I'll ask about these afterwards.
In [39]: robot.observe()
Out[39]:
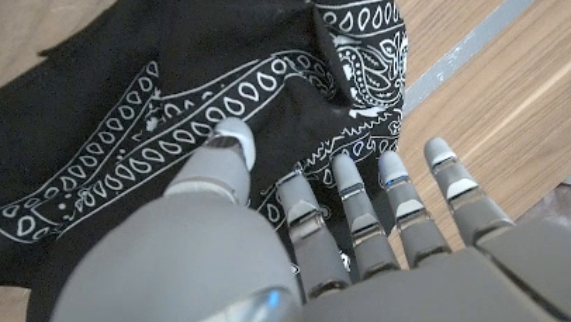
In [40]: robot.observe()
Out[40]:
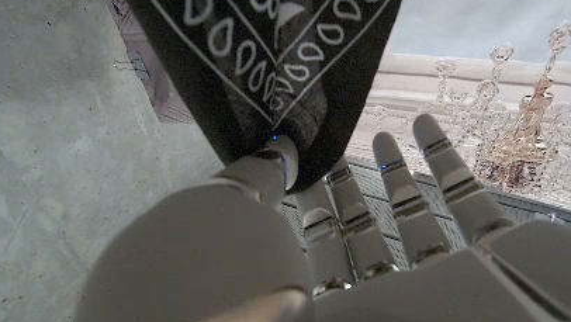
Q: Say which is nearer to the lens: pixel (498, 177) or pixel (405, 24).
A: pixel (405, 24)
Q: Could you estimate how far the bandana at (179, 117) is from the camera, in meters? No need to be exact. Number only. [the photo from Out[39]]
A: 0.16
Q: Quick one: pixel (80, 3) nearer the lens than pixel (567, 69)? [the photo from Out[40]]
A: no
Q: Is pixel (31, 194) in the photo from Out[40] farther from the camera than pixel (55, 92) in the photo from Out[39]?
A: yes
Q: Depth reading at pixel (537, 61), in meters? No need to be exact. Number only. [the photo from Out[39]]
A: 0.26
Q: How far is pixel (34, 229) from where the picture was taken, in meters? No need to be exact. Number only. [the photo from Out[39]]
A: 0.20
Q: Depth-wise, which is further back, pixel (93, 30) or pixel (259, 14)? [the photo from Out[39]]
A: pixel (93, 30)
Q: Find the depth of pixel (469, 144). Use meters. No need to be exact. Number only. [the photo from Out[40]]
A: 0.39
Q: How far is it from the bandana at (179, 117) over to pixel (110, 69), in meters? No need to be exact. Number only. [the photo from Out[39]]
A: 0.05
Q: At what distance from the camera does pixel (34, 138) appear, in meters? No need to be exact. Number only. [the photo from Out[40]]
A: 0.73
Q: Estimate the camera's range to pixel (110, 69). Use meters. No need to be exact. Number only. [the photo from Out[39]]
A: 0.19
